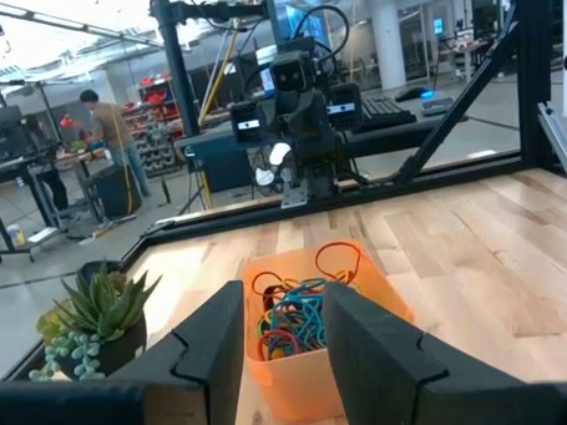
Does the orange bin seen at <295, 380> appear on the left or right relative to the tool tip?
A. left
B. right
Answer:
B. right
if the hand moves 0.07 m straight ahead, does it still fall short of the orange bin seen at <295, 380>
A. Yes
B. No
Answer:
A. Yes
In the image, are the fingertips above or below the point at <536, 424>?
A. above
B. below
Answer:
A. above
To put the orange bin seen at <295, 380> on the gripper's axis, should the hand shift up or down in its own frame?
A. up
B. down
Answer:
B. down
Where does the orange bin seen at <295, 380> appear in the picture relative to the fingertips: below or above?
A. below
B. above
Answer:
A. below
